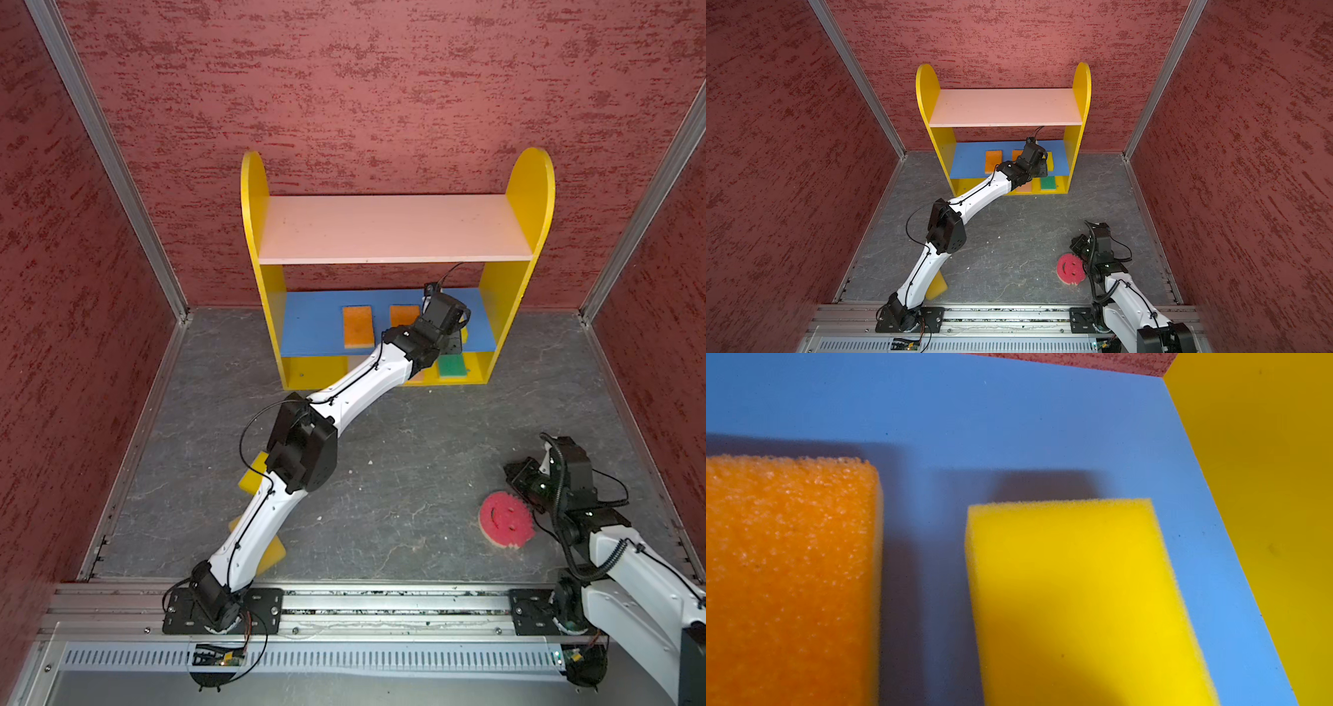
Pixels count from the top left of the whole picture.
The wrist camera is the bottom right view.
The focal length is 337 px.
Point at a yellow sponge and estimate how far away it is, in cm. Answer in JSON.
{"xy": [1081, 627], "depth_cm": 10.2}
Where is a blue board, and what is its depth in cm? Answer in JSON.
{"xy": [796, 399], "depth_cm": 13.3}
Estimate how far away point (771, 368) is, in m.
0.135
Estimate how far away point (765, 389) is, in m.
0.130
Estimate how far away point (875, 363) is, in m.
0.151
